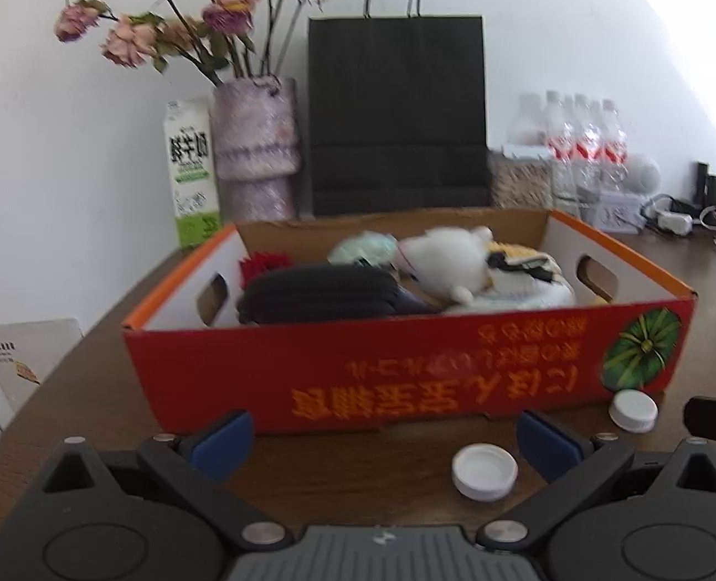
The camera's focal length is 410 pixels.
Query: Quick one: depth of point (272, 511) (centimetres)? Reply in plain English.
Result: 17.0 cm, roughly.
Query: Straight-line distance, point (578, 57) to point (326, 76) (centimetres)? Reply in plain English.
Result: Best guess: 46.6 cm.
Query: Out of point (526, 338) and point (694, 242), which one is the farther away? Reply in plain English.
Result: Point (694, 242) is more distant.
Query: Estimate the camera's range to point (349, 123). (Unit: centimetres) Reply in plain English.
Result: It's 55.0 cm away.
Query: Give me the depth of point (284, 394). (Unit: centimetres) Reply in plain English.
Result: Its depth is about 20.1 cm.
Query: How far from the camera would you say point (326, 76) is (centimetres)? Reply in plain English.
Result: It's about 52.7 cm away.
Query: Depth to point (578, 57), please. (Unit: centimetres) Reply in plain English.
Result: 59.1 cm.
